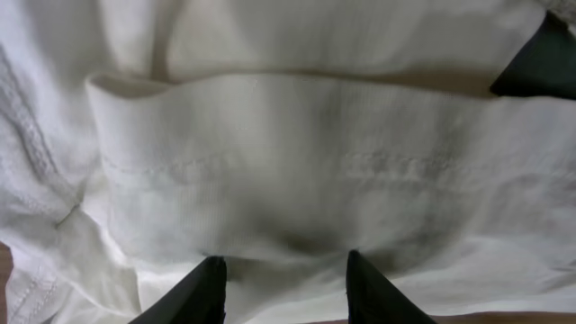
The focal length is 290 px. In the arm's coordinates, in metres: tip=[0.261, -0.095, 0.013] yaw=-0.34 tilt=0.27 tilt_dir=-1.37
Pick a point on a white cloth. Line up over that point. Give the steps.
White cloth: at (274, 134)
Going straight down, the gripper lands at: (283, 252)
Gap right in the image ≈ -0.002 m
Gap up in the image ≈ 0.043 m
Image right, in the arm's axes = (cos(yaw), sin(yaw)) = (cos(-0.34), sin(-0.34)) = (0.943, -0.333)
Image up, in the arm's axes = (-sin(yaw), cos(yaw)) = (0.333, 0.943)
Move = gap right × image right + gap up × image up = -0.002 × (0.943, -0.333) + 0.043 × (0.333, 0.943) = (0.012, 0.041) m
Target = tip + move = (0.261, -0.095) + (0.012, 0.041) = (0.273, -0.054) m
Distance to move = √(0.012² + 0.041²) = 0.043 m
Already lined up (within 0.02 m)? 0.043 ≥ 0.02, so no
